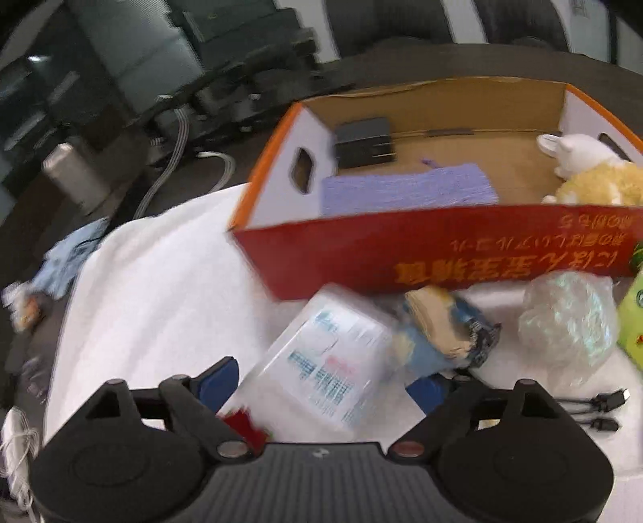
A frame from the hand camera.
Q: Please identify which of the crumpled snack packet at (446, 329) and the red-and-orange open cardboard box at (442, 245) is nearest the camera.
A: The crumpled snack packet is in front.
Q: Need to know the nearer one: the point at (525, 251) or the point at (177, 262).
A: That's the point at (525, 251).
Q: What depth does the camera see the point at (140, 296) at?
A: Estimated at 27.7 cm.
Q: Quick one: depth of the point at (497, 365)?
A: 14.7 cm or so.
Q: Estimate depth: the point at (241, 328).
A: About 21.5 cm from the camera.
Q: I need the actual distance from the point at (525, 251) to the red-and-orange open cardboard box at (442, 245), not the on-screen one.
A: approx 4.9 cm
Q: What's the camera depth reading for the point at (433, 138)?
A: The camera is 27.7 cm from the point at (433, 138).
Q: What distance separates the point at (157, 277) from the camera?
A: Depth: 28.2 cm.
